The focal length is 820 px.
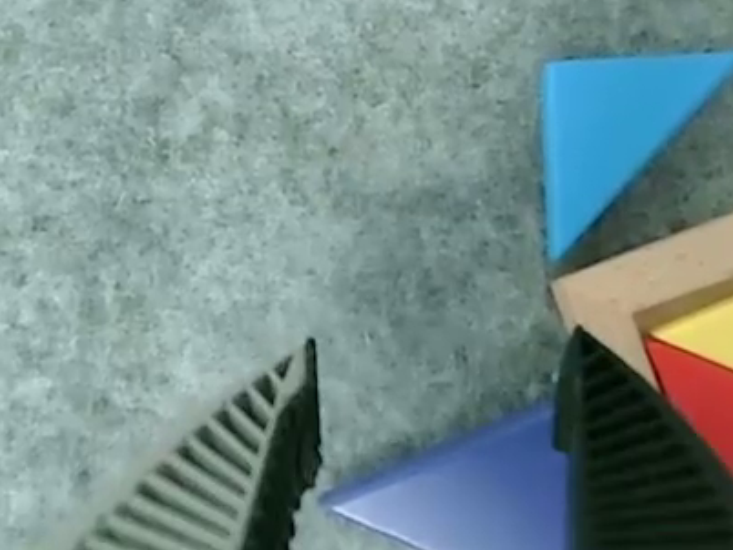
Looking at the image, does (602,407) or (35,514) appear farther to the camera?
(35,514)

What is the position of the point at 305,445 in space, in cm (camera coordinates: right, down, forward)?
(-0.9, 2.5, 12.2)

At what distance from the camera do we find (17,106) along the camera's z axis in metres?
0.167

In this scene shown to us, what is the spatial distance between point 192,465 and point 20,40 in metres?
0.107

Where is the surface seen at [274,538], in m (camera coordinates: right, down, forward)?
(-0.011, 0.033, 0.104)

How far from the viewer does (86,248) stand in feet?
0.537

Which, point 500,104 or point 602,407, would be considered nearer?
point 602,407

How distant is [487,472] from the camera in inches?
5.64

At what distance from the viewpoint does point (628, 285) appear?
0.137 meters

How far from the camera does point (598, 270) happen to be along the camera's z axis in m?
0.138

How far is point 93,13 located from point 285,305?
0.069m

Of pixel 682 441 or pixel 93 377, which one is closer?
pixel 682 441

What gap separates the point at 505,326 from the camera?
154mm

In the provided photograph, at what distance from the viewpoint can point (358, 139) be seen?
0.158m

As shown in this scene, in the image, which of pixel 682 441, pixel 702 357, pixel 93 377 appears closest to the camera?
pixel 682 441

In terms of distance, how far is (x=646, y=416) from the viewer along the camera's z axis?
0.104 meters

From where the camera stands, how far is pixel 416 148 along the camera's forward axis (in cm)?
15.6

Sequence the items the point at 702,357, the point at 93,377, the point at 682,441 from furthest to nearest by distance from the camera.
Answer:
1. the point at 93,377
2. the point at 702,357
3. the point at 682,441

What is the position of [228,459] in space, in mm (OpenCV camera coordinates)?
(-17, 23, 104)

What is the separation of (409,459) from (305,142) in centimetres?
6.3

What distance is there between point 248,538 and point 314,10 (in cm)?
10.5

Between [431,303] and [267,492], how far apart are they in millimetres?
64
